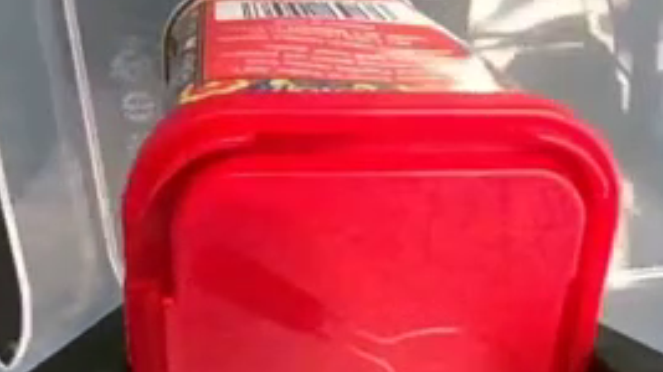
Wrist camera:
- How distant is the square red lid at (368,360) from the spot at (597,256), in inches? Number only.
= 1.0
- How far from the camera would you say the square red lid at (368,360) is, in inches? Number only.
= 3.2
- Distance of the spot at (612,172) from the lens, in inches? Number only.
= 3.0
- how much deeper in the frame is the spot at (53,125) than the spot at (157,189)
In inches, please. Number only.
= 4.7
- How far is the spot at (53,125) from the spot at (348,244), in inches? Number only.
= 5.3
